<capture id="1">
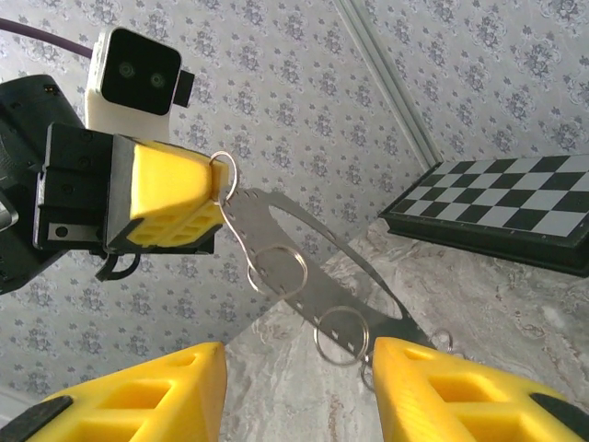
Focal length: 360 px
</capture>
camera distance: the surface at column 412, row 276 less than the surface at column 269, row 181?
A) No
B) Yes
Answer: B
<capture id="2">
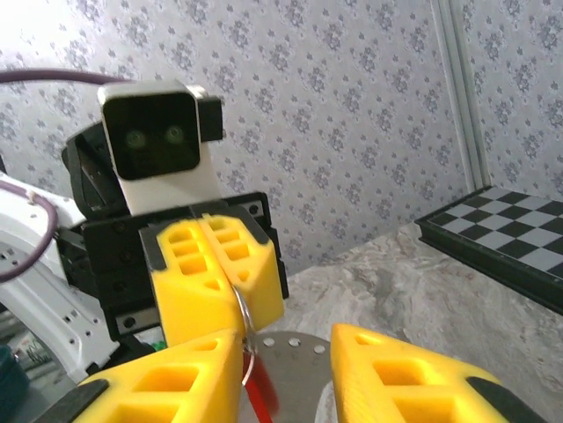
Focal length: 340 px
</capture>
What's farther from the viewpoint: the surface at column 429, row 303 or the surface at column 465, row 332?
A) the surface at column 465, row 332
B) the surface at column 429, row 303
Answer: B
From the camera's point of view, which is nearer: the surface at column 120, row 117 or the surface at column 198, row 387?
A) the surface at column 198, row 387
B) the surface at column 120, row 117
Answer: A
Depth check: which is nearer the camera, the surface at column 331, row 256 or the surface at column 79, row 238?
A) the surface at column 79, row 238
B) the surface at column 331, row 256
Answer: A
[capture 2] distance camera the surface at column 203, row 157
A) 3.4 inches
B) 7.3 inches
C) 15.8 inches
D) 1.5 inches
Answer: B
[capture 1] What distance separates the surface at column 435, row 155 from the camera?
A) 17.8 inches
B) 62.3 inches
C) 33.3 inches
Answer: C
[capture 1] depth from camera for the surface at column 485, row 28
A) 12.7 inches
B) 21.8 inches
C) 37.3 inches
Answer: B
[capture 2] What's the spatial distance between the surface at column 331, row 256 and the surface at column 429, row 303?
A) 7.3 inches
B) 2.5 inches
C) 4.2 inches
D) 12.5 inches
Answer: D
